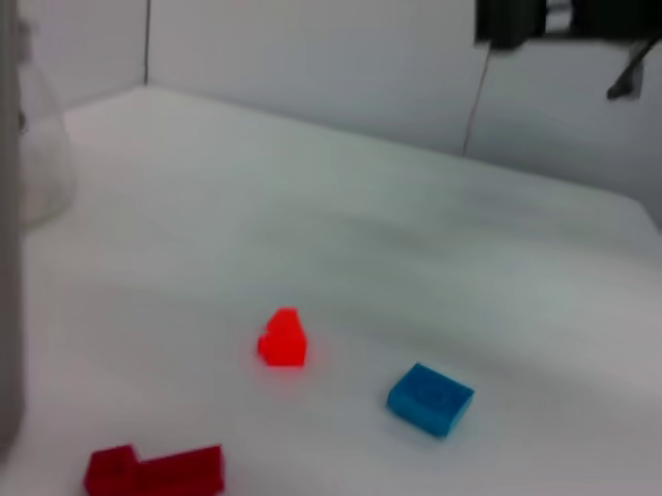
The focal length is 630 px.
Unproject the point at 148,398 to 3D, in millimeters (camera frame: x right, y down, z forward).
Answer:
(-79, 65, 283)

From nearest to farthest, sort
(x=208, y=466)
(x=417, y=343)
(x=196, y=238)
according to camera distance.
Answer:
(x=208, y=466), (x=417, y=343), (x=196, y=238)

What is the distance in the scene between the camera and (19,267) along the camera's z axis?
0.213 metres

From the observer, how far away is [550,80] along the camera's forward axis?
0.700 m

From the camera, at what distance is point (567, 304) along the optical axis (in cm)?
43.4

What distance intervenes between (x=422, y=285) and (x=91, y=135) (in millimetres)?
345

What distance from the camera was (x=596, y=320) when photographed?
42.0 centimetres

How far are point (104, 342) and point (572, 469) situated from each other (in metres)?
0.228

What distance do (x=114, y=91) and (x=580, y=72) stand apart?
1.683 ft

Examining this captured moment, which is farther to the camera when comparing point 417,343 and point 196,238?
point 196,238

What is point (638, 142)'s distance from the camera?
71.1 cm

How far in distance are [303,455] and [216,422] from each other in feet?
0.135

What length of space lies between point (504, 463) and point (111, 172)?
37.6 centimetres

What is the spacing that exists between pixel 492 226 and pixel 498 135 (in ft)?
0.751

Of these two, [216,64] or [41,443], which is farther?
[216,64]

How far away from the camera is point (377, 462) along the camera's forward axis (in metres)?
0.270

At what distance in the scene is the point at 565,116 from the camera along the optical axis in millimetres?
713

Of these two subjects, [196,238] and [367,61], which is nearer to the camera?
[196,238]

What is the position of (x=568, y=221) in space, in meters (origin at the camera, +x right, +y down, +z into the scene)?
(0.225, -0.029, 0.587)

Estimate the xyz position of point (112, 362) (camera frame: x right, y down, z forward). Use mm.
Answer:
(-101, 52, 301)

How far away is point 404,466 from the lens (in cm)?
27.1

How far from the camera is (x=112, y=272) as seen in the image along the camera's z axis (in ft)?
1.226

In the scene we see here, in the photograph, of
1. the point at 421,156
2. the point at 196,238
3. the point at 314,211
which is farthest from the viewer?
the point at 421,156
